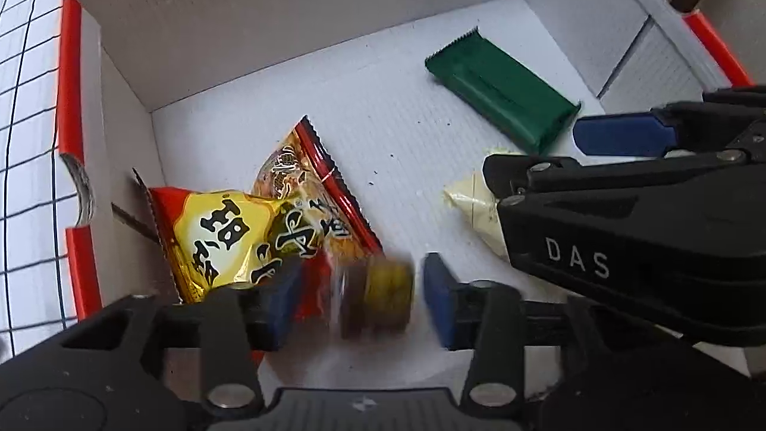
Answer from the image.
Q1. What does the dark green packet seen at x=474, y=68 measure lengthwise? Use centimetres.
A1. The longest side of the dark green packet seen at x=474, y=68 is approximately 9 cm.

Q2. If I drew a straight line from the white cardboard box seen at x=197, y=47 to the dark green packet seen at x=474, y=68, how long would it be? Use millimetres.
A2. The straight-line distance between the white cardboard box seen at x=197, y=47 and the dark green packet seen at x=474, y=68 is 161 mm.

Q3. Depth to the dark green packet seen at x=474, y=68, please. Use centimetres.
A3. From the viewpoint of this photo, the dark green packet seen at x=474, y=68 is 26 cm away.

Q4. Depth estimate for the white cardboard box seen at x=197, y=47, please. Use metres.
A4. Along the camera's viewing axis, the white cardboard box seen at x=197, y=47 is 0.23 m out.

